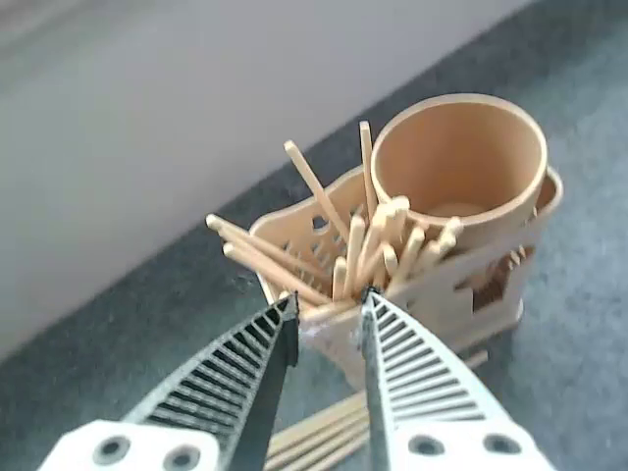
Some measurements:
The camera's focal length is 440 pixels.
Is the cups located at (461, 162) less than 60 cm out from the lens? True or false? True
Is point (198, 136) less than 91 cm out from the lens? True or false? True
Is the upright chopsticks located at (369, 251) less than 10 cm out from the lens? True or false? False
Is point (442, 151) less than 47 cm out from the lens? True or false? True
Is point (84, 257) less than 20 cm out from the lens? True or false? False
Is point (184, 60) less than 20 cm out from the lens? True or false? False
